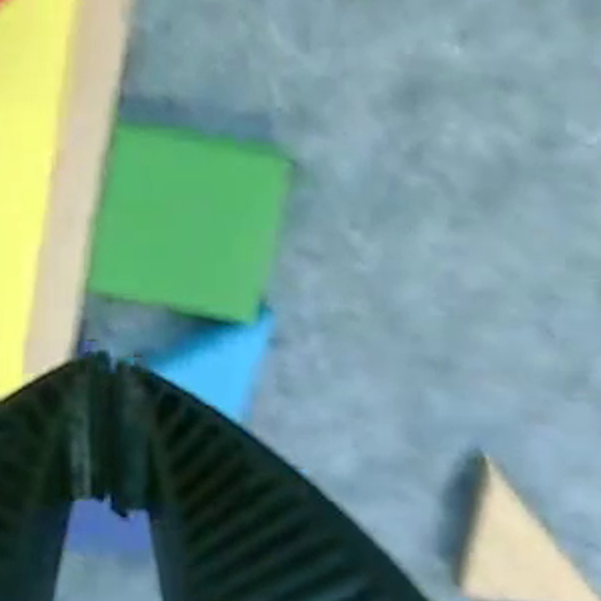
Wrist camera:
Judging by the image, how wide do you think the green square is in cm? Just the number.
3.6
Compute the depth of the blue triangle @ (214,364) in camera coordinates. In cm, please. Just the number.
18.7
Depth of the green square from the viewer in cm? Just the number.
17.7
